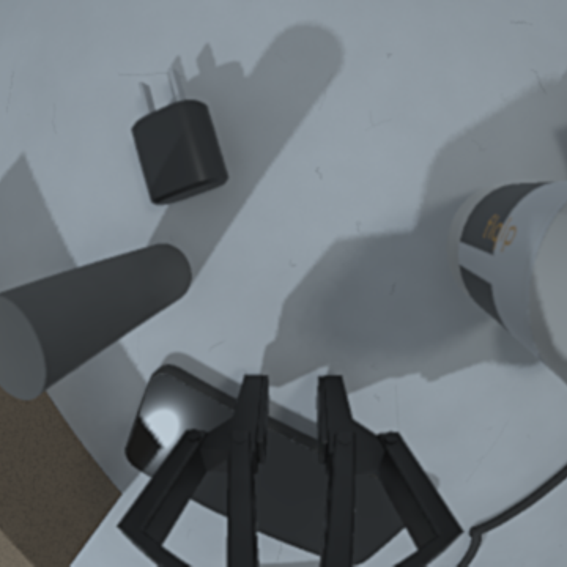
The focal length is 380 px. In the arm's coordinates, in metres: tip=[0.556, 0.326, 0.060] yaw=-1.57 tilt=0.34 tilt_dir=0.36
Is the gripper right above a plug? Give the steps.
Plug: at (177, 147)
Going straight down, the gripper lands at: (294, 381)
Gap right in the image ≈ -0.036 m
Gap up in the image ≈ 0.089 m
Image right, in the arm's axes = (cos(yaw), sin(yaw)) = (cos(-1.57), sin(-1.57)) = (0.001, -1.000)
Image up, in the arm's axes = (-sin(yaw), cos(yaw)) = (1.000, 0.001)
Move = gap right × image right + gap up × image up = -0.036 × (0.001, -1.000) + 0.089 × (1.000, 0.001) = (0.089, 0.036) m
New position = tip + move = (0.556, 0.326) + (0.089, 0.036) = (0.645, 0.362) m
Distance to move = √(0.089² + 0.036²) = 0.096 m
Lined up (within 0.02 m)? 0.096 ≥ 0.02, so no
